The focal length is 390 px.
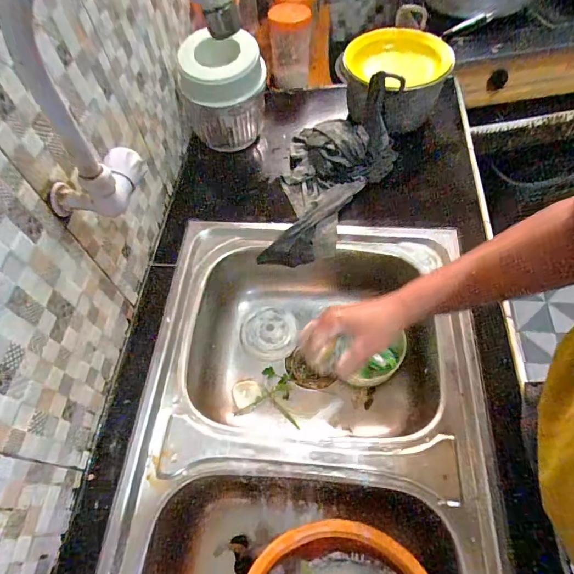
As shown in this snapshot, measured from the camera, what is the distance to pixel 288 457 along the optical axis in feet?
1.80

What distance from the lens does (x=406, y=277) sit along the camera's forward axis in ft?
2.44

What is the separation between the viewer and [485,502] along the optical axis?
0.51 m

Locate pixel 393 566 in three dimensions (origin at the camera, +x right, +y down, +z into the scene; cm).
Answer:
(14.2, 37.1, 52.1)

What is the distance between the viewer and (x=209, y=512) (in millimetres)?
623

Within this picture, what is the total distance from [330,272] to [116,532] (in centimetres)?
53.1

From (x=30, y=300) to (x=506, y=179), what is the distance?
124.6cm

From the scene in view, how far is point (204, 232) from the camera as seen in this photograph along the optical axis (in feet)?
2.40

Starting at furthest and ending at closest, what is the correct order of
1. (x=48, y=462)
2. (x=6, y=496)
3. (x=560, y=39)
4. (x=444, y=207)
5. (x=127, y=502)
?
(x=560, y=39), (x=444, y=207), (x=127, y=502), (x=48, y=462), (x=6, y=496)

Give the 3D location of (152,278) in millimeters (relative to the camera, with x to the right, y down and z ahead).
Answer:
(-242, -15, 704)

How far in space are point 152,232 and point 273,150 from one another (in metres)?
0.32

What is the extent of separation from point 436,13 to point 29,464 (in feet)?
3.61

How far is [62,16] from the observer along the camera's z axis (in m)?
0.45

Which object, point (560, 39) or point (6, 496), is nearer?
point (6, 496)

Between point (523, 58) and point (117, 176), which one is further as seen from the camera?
point (523, 58)

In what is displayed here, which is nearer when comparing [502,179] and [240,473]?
[240,473]

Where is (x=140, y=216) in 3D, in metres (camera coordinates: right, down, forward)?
(-0.250, -0.120, 0.667)

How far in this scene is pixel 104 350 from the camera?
1.869ft

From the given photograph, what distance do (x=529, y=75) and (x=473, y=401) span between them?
0.96 metres

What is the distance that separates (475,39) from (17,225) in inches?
41.58

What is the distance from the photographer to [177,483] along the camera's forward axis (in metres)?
0.54

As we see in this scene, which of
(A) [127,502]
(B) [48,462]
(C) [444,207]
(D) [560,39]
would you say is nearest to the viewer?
(B) [48,462]

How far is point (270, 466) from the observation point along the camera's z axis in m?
0.54
